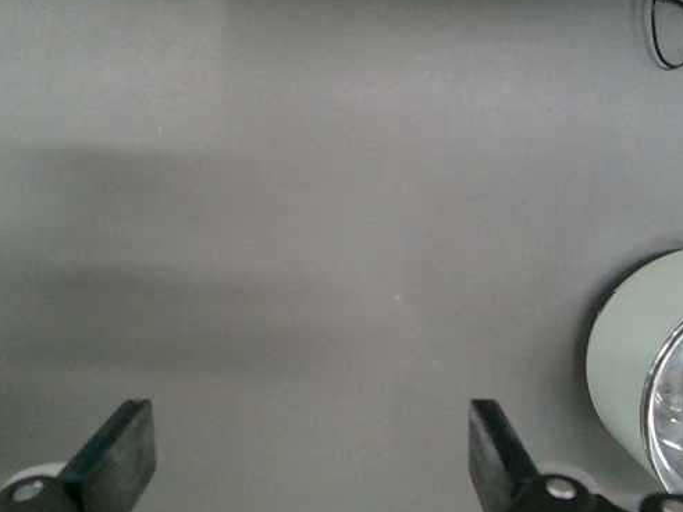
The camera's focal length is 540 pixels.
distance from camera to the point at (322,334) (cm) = 59.7
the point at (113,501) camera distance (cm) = 12.8
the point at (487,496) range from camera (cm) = 13.4
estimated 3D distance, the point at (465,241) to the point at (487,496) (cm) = 45.8
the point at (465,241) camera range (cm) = 57.5
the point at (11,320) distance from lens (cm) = 59.6
